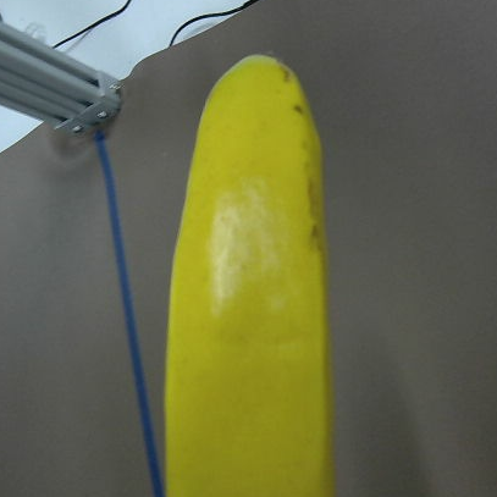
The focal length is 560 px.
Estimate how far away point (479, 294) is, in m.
0.319
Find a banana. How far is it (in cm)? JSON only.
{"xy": [247, 385], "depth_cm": 9.9}
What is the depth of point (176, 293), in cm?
11.5
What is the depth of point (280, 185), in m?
0.111
